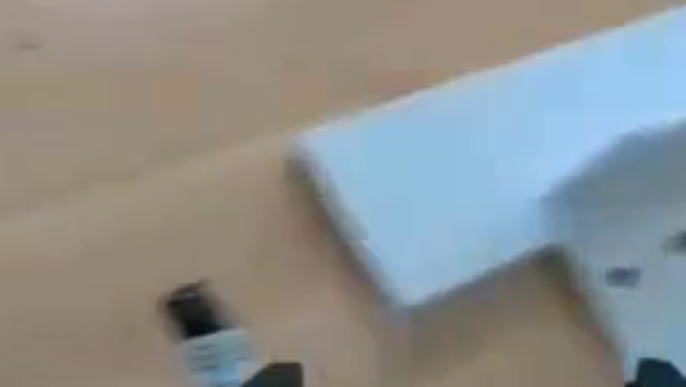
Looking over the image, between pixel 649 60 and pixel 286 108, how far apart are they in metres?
0.115

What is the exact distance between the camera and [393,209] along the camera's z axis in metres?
0.214

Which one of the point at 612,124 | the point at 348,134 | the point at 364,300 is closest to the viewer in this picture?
the point at 364,300

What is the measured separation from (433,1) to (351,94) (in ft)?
0.154

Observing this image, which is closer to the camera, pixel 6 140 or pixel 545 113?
pixel 6 140

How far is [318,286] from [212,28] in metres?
0.081

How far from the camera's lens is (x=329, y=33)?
24.3 cm

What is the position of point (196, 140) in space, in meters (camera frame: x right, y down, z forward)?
(-0.036, -0.013, 0.214)

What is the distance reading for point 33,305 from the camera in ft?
0.600

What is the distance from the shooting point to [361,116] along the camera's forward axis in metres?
0.229

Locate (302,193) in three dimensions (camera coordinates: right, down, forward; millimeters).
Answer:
(-10, 0, 212)

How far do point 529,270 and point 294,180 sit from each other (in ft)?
0.204

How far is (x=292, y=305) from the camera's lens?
7.65 inches

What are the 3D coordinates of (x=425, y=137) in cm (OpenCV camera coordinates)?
(2.2, -1.4, 22.9)

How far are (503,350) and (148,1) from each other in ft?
0.429

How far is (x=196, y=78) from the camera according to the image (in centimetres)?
22.5

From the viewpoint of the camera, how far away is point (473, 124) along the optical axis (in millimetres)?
235

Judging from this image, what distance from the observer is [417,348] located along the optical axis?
19.4 cm

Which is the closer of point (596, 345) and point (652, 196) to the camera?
point (596, 345)

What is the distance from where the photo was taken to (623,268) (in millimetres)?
218

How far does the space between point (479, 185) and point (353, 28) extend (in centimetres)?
5.9

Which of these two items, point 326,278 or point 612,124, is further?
point 612,124

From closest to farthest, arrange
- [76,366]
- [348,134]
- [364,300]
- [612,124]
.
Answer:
[76,366], [364,300], [348,134], [612,124]
